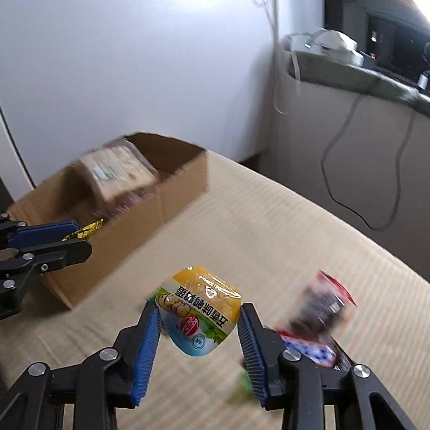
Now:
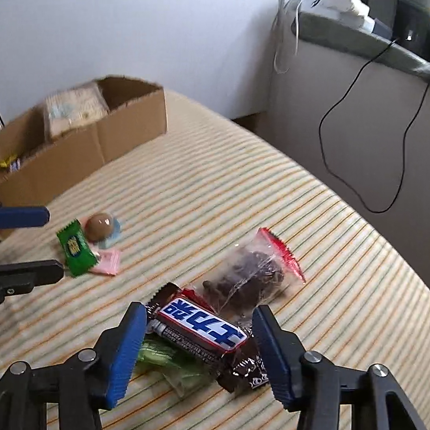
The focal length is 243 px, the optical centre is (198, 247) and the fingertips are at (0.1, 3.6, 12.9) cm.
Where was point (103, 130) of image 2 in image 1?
[165, 194]
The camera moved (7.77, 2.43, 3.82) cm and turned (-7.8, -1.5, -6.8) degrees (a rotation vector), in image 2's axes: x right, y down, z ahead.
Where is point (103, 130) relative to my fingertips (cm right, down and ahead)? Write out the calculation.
Match in image 1: (165, 194)
Lens distortion: too large to triangulate
Estimated depth ≈ 21.9 cm
Right of the camera ≈ -9.9 cm
Down from the camera ≈ -12.2 cm
From the fingertips = (right, down, depth) - fingertips = (-9.9, -12.2, 21.9) - (0.1, 3.6, 12.9) = (-10.0, -15.8, 9.0) cm
Between the fingers? no
